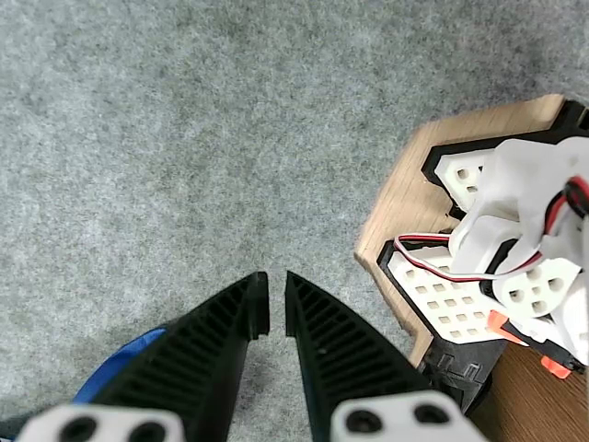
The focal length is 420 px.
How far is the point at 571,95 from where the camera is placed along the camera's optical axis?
0.653 feet

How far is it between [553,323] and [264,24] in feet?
0.588

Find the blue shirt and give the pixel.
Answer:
(119, 369)

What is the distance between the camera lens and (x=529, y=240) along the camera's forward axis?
14.7 centimetres

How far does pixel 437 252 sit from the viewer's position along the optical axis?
0.213 m

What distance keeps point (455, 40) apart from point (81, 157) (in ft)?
0.632

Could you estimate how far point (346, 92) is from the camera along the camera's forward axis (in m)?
0.204

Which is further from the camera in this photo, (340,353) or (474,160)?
(474,160)

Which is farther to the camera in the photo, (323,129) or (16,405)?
(16,405)

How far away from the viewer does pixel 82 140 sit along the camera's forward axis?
215 mm

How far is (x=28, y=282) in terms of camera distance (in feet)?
0.785

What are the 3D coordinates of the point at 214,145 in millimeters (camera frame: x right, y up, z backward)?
(-35, 37, -214)

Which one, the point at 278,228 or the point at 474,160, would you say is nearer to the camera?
the point at 474,160

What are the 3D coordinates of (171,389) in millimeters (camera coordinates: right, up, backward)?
(-22, -35, -84)

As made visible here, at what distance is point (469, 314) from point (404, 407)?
15.6 cm

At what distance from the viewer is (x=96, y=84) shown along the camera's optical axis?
8.17 inches

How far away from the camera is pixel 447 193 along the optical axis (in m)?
0.218

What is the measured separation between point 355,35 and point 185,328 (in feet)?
0.515
